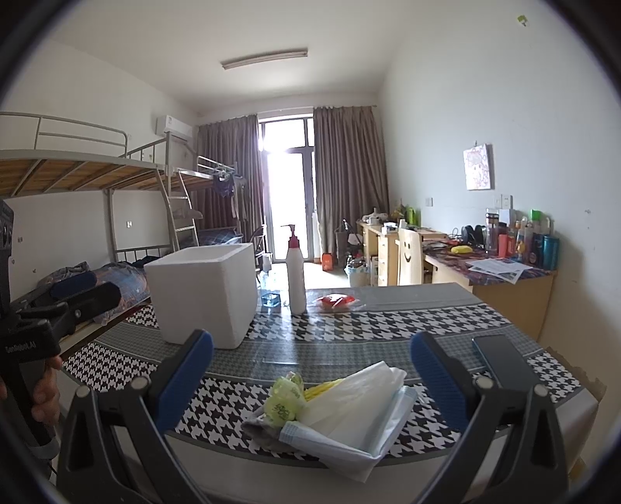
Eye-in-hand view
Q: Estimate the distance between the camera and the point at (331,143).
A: 3590 millimeters
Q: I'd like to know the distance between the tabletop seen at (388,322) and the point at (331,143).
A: 3792 millimeters
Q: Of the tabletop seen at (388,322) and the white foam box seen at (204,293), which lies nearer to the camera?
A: The white foam box
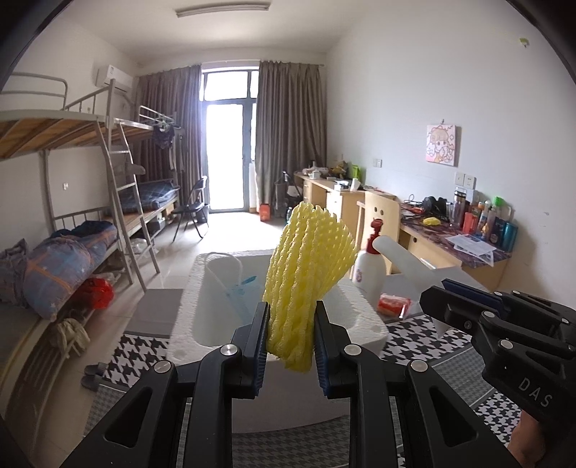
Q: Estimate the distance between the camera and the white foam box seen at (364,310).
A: 186 millimeters
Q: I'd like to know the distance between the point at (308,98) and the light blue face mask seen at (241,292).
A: 3885 millimeters
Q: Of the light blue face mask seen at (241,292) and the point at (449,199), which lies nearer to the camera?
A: The light blue face mask seen at (241,292)
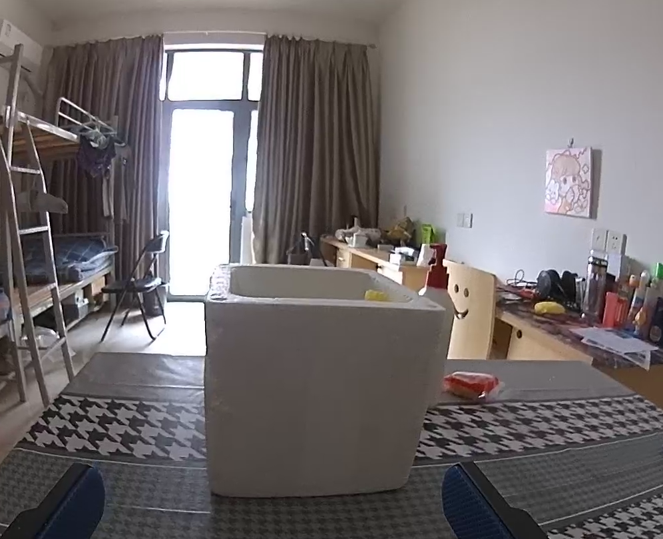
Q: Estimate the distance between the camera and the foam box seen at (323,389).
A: 276 millimeters
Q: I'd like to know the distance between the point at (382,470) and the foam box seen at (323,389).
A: 95 millimeters
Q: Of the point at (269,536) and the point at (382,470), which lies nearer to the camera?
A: The point at (269,536)
